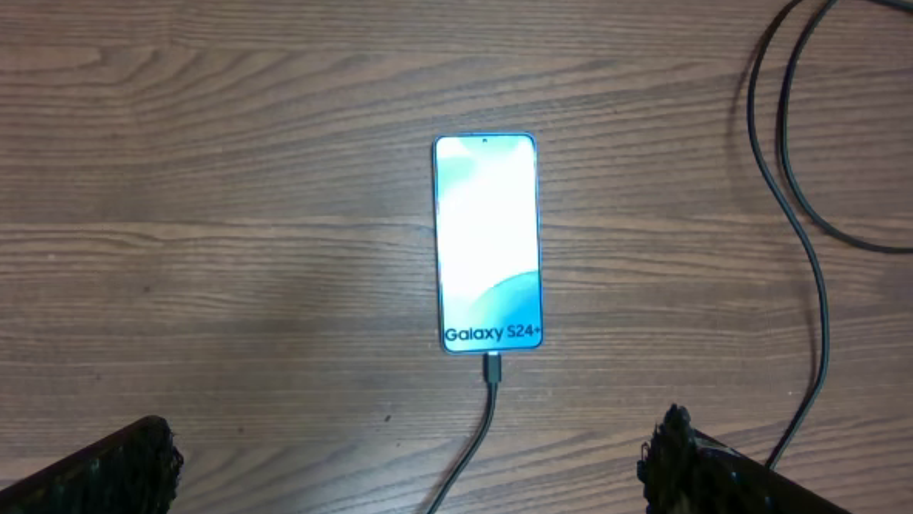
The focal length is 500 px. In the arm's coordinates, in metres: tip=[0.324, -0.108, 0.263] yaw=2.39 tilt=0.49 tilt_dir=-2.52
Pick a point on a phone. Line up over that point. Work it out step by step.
Phone: at (486, 189)
Where the gripper would land: (378, 325)
Error right in the image ≈ 0.077 m
Error up in the image ≈ 0.099 m
Image right, in the arm's axes = (cos(yaw), sin(yaw)) = (cos(2.39), sin(2.39)) = (-0.731, 0.683)
Image up, in the arm's axes = (-sin(yaw), cos(yaw)) = (-0.683, -0.731)
Move = error right · image right + error up · image up = 0.077 · (-0.731, 0.683) + 0.099 · (-0.683, -0.731) = (-0.124, -0.020) m
New position = tip + move = (0.324, -0.108) + (-0.124, -0.020) = (0.200, -0.128) m
Length of the move = √((-0.124)² + (-0.020)²) = 0.126 m
Lined up to begin with (within 0.02 m)? 0.126 ≥ 0.02, so no
